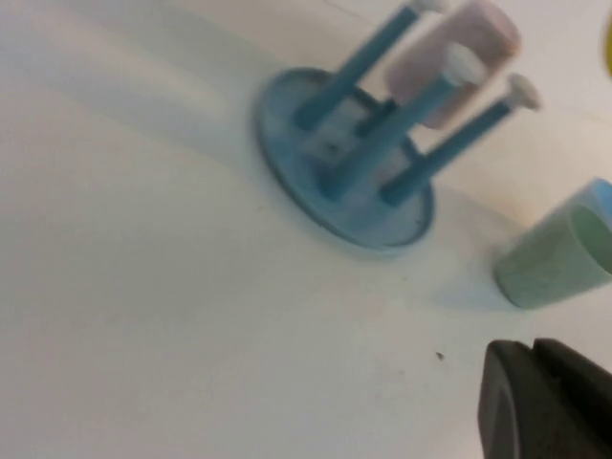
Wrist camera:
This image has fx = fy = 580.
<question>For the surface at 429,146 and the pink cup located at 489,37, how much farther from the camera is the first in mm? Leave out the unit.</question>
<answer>175</answer>
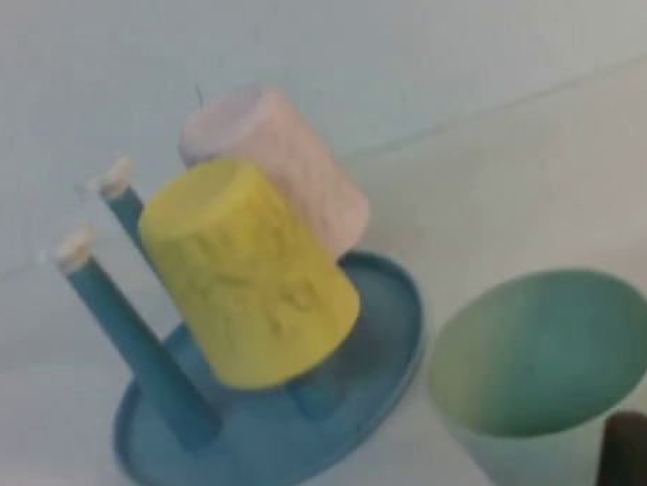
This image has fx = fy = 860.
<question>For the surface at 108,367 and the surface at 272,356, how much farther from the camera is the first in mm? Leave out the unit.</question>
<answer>212</answer>
